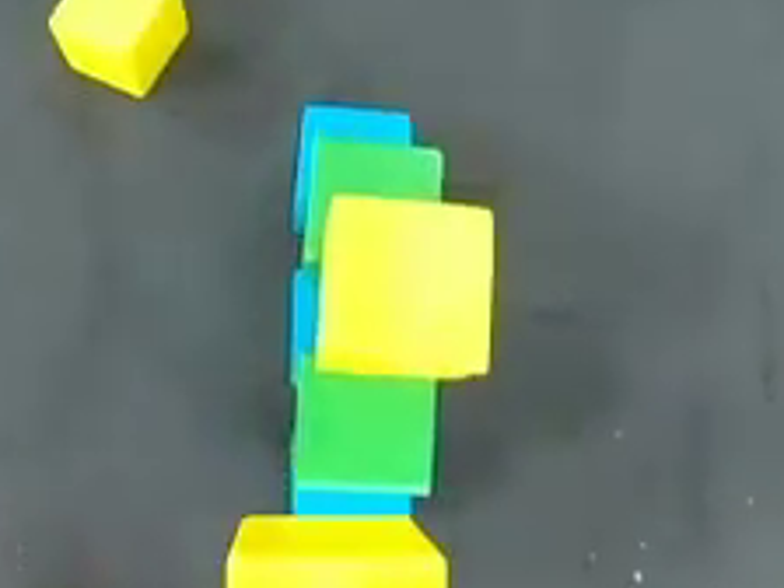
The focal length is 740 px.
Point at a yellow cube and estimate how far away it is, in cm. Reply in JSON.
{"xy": [404, 295], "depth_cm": 12.8}
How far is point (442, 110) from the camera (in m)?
0.225
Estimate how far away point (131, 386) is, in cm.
21.0
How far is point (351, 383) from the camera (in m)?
0.158
